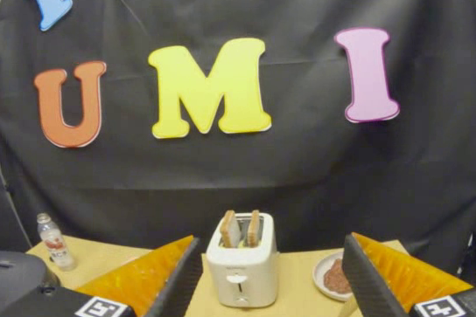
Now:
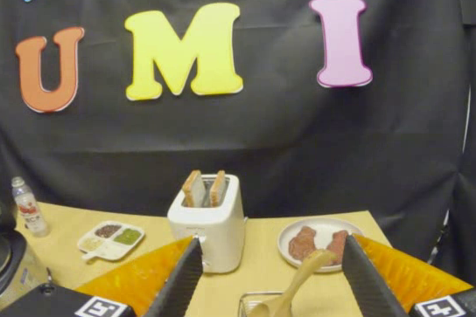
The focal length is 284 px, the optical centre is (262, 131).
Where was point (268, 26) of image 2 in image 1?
[294, 62]
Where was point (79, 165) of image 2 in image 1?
[105, 201]
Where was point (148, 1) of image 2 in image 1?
[170, 34]
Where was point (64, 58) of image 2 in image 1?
[86, 93]
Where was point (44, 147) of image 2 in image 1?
[68, 182]
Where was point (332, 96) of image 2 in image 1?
[360, 130]
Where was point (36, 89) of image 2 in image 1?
[57, 123]
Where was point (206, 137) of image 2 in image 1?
[236, 174]
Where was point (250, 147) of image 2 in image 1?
[281, 184]
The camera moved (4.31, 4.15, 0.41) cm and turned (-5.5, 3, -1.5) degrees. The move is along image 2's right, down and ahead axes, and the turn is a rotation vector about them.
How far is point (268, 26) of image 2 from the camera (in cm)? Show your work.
In image 1: (294, 62)
Lens distortion: too large to triangulate
Depth by eye ≈ 78.8 cm
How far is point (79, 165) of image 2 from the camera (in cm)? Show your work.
In image 1: (105, 201)
Lens distortion: too large to triangulate
Depth by eye ≈ 80.9 cm
